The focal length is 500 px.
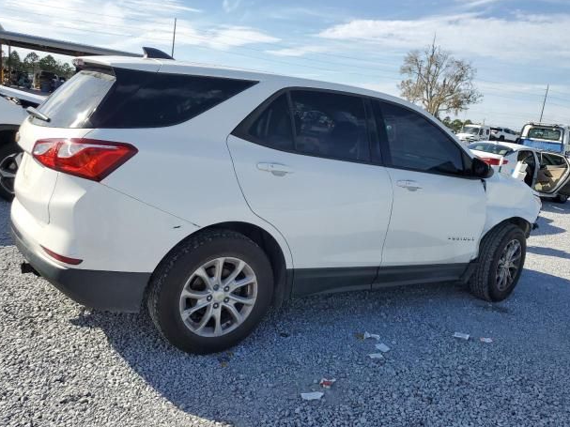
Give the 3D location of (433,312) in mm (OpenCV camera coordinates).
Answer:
(1352, 899, 4506)

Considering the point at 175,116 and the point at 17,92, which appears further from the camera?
the point at 17,92

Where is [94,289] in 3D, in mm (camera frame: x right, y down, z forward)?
(-1074, 429, 2803)

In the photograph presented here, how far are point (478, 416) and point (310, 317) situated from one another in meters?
1.53

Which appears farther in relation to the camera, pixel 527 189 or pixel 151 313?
pixel 527 189

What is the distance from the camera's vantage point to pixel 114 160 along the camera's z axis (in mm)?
2699

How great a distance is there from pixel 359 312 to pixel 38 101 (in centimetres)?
528

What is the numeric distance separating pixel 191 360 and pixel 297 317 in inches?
44.3

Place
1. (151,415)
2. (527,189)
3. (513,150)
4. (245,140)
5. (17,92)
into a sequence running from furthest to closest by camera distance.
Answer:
(513,150) → (17,92) → (527,189) → (245,140) → (151,415)

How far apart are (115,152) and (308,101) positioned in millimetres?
1435

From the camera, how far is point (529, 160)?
44.2ft

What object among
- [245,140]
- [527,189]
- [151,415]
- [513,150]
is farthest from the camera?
[513,150]

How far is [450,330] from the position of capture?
13.6ft

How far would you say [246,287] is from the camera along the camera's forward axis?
10.8 ft

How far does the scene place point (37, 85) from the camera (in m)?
35.3

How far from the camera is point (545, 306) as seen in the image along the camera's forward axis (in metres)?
5.08

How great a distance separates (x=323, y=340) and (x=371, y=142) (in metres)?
1.54

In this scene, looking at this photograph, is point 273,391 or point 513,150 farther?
point 513,150

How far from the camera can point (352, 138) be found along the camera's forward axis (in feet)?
12.2

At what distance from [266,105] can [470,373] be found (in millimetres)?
2308

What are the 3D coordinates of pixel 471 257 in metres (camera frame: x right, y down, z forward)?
(1.76, 0.42, 4.66)

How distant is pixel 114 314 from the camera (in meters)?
3.64

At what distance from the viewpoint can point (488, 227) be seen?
4.76 meters
